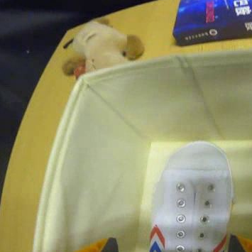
Along the viewing direction, how far away is the blue book at pixel (244,11)? Answer in a sentence. Answer: From the look of it, the blue book at pixel (244,11) is 316 mm from the camera.
Depth comparison between the brown plush toy at pixel (99,48) and the open cream fabric storage box at pixel (113,170): which is farther? Answer in a sentence. Answer: As for the brown plush toy at pixel (99,48) and the open cream fabric storage box at pixel (113,170), the farther away is the brown plush toy.
What's the distance to the surface at (36,22) from the camera position? Answer in a sentence. Answer: From the lens, the surface at (36,22) is about 747 mm away.
Give me the direct distance from the blue book at pixel (244,11) to the brown plush toy at pixel (99,48). Answer in a sentence. Answer: The 3D distance between the blue book at pixel (244,11) and the brown plush toy at pixel (99,48) comes to 280 mm.
Which is the far one, the surface at (246,128) or the surface at (190,59)? Answer in a sentence. Answer: For the surface at (246,128) versus the surface at (190,59), the deeper object is the surface at (246,128).
In this picture, how far from the camera is the surface at (167,1)? Answer in a sentence. Answer: In this image, the depth of the surface at (167,1) is roughly 550 mm.
In this photo, does the surface at (176,37) lie less than 200 mm from the point the shot was taken from? Return a boolean. Answer: False
Less than 1100 mm from the camera: is that where the surface at (160,30) is? Return a boolean. Answer: True
